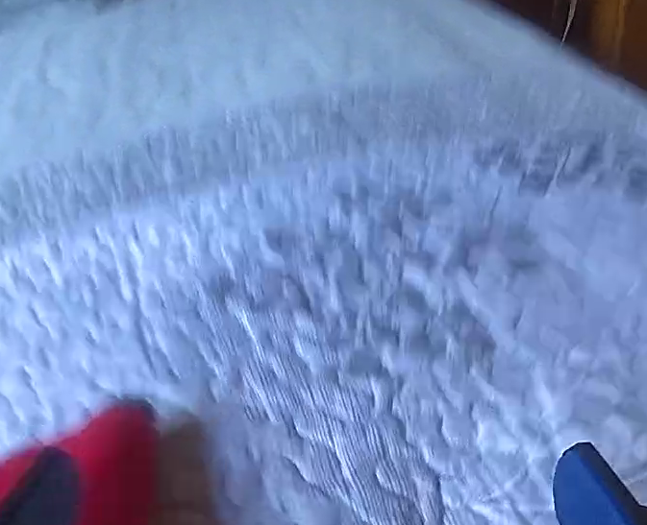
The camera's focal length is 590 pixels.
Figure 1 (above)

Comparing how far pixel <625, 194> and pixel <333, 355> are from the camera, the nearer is pixel <333, 355>.
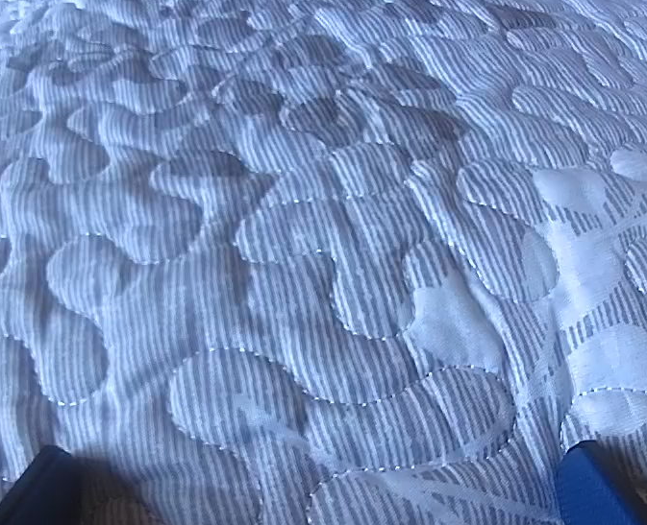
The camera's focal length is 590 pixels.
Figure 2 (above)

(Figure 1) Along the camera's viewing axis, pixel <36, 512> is 86 mm out.
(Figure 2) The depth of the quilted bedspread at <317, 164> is 147 mm.
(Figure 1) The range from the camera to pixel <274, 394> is 291 mm.
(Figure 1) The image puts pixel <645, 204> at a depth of 405 mm.
